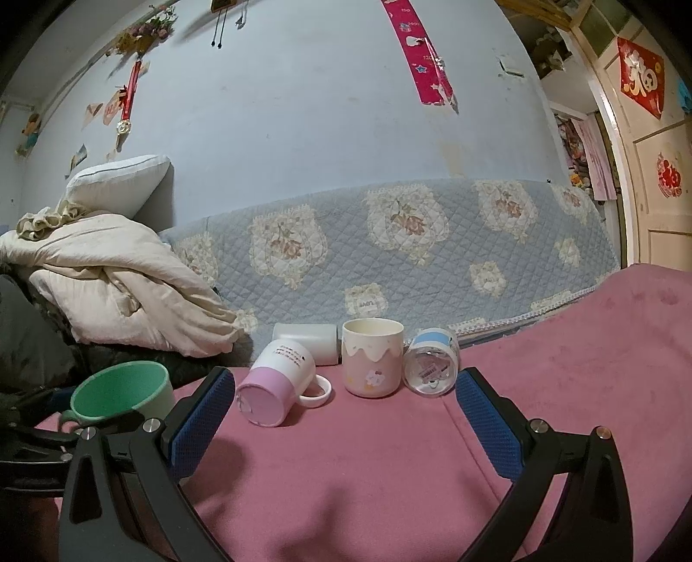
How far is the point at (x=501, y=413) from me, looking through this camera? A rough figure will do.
0.07 meters
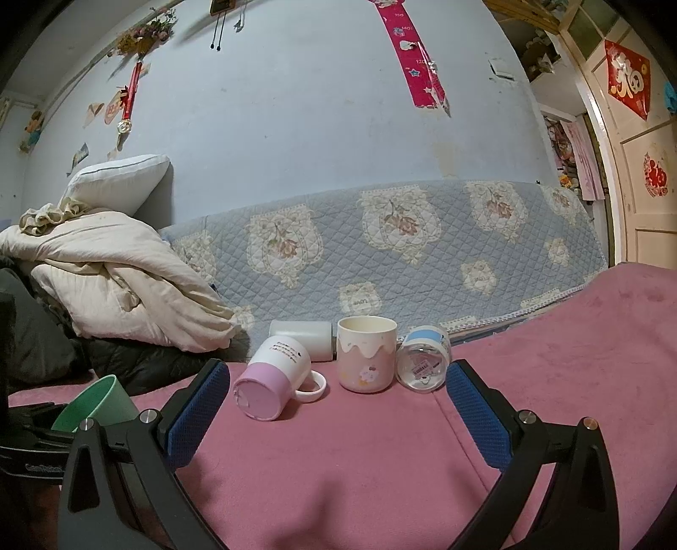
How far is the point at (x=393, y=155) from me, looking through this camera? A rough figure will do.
0.66 meters
